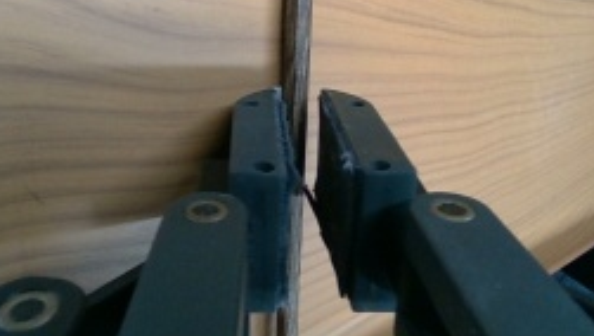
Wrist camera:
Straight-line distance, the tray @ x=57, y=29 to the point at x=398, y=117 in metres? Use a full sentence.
Taking depth into account, the tray @ x=57, y=29 and the point at x=398, y=117 are 0.088 meters apart.
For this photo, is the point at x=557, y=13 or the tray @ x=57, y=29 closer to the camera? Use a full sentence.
Comparing the point at x=557, y=13 with the tray @ x=57, y=29, the nearer to the camera is the tray @ x=57, y=29.
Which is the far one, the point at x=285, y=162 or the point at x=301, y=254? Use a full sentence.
Of the point at x=285, y=162 and the point at x=301, y=254, the one farther from the camera is the point at x=301, y=254.
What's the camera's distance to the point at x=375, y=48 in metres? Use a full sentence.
The point at x=375, y=48 has a depth from the camera of 0.125 meters.
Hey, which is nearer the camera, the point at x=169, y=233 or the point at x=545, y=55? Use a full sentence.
Of the point at x=169, y=233 and the point at x=545, y=55, the camera is closer to the point at x=169, y=233.
